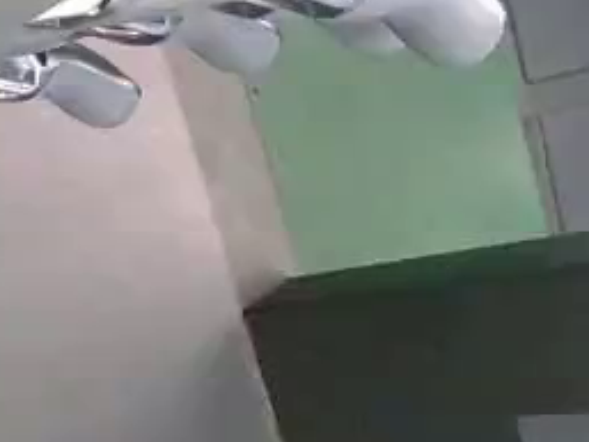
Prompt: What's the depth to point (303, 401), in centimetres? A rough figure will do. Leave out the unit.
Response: 34

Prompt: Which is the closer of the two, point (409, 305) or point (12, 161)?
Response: point (12, 161)

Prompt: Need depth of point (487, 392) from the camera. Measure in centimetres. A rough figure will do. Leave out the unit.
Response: 30

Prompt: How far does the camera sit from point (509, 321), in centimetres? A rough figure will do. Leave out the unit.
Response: 29

